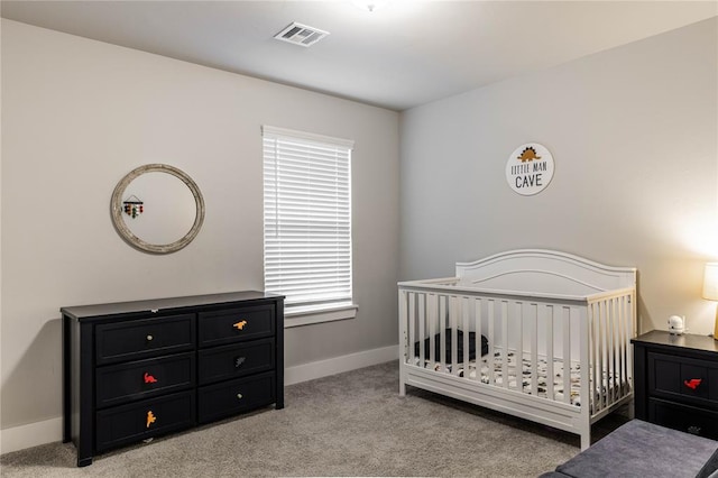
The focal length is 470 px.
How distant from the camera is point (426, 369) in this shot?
10.9 feet

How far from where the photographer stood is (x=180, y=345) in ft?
9.15

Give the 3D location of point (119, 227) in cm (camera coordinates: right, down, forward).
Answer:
(-151, -7, 297)

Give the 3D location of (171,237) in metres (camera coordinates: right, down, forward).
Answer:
(-1.27, -0.01, 3.19)

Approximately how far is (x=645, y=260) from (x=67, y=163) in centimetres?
358

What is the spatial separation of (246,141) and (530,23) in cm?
208

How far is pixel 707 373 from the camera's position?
91.0 inches

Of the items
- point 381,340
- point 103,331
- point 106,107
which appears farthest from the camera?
point 381,340

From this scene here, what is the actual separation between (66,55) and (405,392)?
10.3ft

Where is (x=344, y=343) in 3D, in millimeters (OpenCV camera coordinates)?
(-124, 925, 4168)

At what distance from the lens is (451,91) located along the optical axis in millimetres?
3941

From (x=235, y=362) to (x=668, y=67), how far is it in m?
3.23

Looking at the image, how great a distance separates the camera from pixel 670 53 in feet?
9.31

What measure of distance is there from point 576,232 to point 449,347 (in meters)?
1.19

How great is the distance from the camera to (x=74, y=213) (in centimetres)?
284

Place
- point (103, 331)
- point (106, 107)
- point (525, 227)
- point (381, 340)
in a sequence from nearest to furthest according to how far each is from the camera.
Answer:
point (103, 331) → point (106, 107) → point (525, 227) → point (381, 340)

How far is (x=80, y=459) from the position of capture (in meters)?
2.44

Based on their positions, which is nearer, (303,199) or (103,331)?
(103,331)

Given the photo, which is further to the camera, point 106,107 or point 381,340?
point 381,340

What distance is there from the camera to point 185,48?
3045 millimetres

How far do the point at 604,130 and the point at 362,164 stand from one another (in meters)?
1.98

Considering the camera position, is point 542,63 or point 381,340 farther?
point 381,340

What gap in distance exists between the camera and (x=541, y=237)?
348 cm
